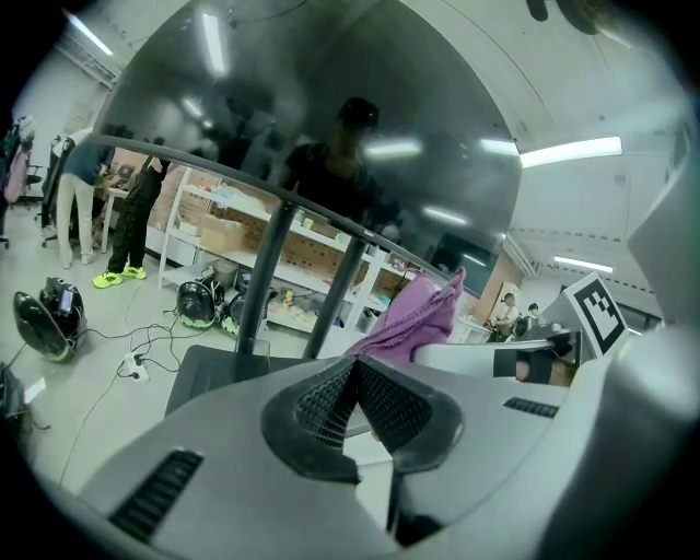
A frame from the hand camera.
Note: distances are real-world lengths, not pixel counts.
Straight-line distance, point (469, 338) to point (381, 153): 336.3cm.
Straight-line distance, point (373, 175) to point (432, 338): 29.1cm.
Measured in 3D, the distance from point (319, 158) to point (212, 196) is 143.8cm.
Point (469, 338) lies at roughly 255.1cm from the camera.
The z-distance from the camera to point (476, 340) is 263.1cm.
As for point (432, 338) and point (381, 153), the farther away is point (381, 153).
